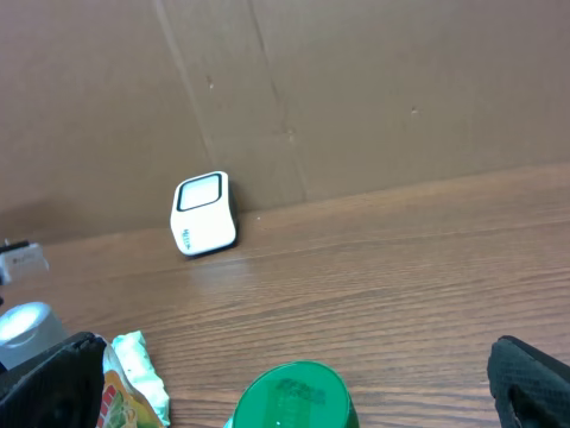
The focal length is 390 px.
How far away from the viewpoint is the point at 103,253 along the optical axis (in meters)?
0.71

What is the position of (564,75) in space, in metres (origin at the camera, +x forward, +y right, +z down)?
(0.485, 0.370, -0.183)

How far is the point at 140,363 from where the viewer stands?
0.37 metres

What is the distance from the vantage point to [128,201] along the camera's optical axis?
765mm

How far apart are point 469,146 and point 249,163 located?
348 millimetres

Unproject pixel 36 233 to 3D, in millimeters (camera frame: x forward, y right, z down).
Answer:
(872, -546, 43)

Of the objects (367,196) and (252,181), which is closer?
(367,196)

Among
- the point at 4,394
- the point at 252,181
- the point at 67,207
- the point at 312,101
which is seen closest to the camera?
the point at 4,394

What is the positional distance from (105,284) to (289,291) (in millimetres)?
318

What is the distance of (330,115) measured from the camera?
586mm

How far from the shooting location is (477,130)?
0.54 metres

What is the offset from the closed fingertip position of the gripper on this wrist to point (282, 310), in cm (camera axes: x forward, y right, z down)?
(31.9, -0.8, 6.9)

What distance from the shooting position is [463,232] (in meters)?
0.45

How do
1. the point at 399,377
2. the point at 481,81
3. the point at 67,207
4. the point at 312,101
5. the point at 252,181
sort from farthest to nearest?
1. the point at 67,207
2. the point at 252,181
3. the point at 312,101
4. the point at 481,81
5. the point at 399,377

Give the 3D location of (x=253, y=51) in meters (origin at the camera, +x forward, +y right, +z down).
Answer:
(0.570, -0.046, -0.239)

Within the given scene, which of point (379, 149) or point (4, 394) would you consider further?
point (379, 149)

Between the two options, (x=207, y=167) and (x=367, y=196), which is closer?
(x=367, y=196)

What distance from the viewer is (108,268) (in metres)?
0.65

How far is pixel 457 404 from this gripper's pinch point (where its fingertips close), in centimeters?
22.7

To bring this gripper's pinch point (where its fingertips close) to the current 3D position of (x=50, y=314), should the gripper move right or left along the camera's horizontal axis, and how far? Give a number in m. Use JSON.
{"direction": "left", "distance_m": 0.131}

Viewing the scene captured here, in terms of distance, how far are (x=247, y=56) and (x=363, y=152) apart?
22.8 cm

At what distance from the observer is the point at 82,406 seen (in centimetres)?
8.5

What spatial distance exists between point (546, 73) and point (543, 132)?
8.1cm

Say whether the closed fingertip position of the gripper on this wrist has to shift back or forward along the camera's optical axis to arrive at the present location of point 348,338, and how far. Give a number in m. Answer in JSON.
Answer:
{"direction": "forward", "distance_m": 0.255}

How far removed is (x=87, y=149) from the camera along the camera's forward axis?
72.9cm

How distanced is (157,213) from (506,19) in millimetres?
651

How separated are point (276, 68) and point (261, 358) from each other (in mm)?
410
